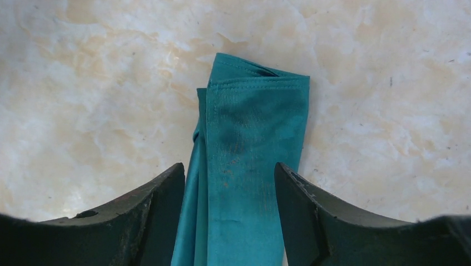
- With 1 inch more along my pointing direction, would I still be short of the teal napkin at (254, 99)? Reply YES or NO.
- YES
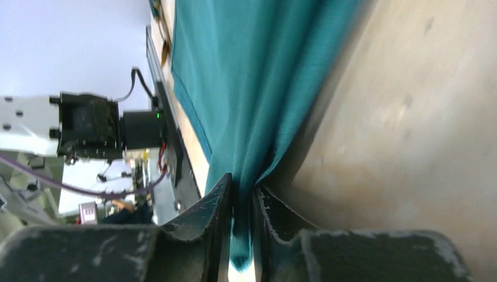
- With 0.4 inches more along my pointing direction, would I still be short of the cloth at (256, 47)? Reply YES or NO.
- YES
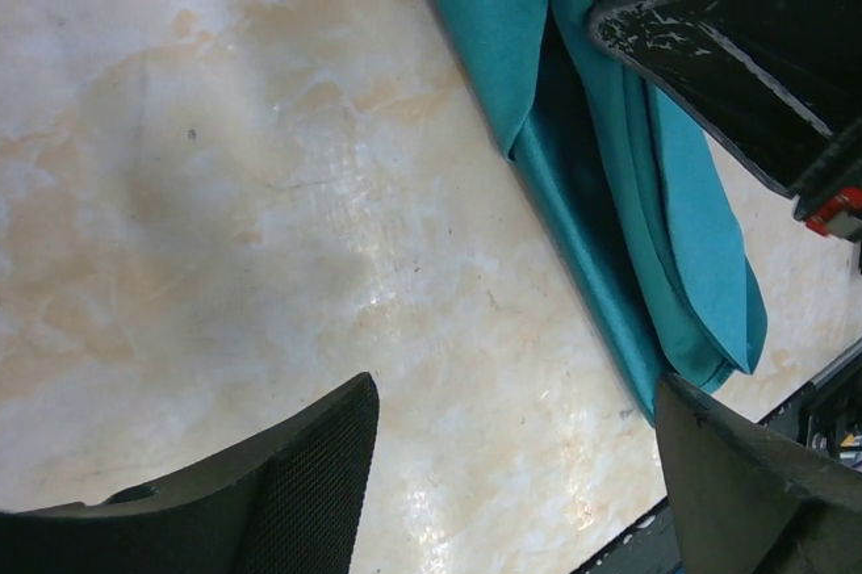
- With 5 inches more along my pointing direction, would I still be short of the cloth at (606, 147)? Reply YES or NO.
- NO
